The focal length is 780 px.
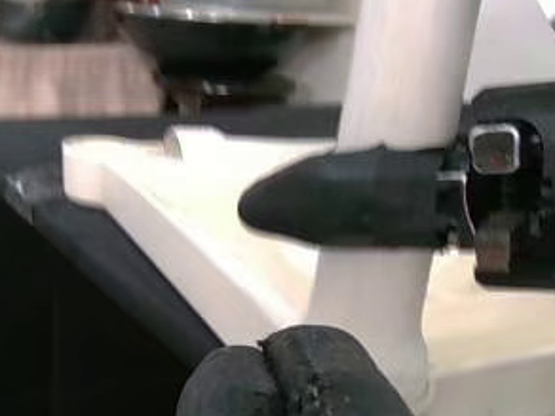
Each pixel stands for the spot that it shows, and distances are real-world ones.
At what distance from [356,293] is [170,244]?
0.162 metres

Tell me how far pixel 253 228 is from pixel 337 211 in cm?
4.1

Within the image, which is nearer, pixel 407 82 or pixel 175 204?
pixel 407 82

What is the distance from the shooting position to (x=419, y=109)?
23.7cm

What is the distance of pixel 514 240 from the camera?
8.86 inches

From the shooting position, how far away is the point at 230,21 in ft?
3.917

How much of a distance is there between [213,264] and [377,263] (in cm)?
11.1

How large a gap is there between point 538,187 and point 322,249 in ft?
0.240

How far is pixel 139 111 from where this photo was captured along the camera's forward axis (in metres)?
1.469

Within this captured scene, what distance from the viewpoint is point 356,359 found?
83 mm

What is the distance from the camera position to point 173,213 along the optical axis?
1.316 ft

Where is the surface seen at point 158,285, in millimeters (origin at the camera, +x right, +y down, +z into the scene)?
(-63, 42, 406)

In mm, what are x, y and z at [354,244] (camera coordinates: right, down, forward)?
(24, 12, 246)

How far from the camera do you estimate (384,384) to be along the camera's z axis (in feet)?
0.260

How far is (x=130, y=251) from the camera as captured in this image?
0.446 metres

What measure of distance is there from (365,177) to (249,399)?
167 mm

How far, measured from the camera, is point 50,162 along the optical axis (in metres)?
0.613

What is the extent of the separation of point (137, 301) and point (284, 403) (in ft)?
1.092

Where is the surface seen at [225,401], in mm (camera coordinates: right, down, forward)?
(-5, 19, 74)
